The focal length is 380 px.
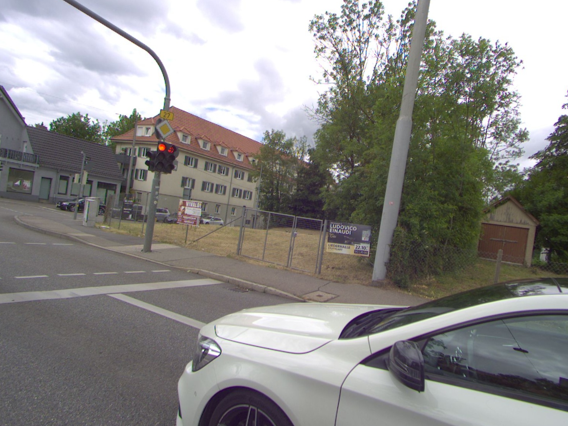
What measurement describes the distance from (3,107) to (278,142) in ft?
90.5

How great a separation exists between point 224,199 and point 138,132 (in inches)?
599

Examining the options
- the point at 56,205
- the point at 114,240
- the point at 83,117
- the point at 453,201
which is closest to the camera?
the point at 453,201

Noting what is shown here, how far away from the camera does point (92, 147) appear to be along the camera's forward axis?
1766 inches

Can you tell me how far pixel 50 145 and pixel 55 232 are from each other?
3252 centimetres

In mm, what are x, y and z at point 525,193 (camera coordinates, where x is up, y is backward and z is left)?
(1094, -21487, -14067)

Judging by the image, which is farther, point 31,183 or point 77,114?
point 77,114

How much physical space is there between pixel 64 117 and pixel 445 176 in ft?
177

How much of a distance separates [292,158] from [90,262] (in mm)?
36782

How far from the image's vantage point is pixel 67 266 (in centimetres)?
818

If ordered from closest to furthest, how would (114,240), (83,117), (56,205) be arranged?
(114,240), (56,205), (83,117)

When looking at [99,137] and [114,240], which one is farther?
[99,137]

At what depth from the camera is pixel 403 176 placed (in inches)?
371

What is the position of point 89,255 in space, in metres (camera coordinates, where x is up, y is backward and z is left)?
(-1.07, -10.10, 5.06)

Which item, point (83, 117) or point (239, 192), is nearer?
point (83, 117)

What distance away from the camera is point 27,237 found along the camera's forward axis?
11886mm

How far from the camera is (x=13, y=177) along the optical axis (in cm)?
3991

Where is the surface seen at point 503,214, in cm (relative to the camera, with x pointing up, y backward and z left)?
(-11, -2129, -1266)

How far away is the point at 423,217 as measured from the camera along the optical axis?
1059cm

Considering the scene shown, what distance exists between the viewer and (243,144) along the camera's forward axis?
2653 inches

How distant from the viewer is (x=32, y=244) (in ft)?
34.9

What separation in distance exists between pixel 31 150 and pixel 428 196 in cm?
4102

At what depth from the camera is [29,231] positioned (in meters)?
14.0
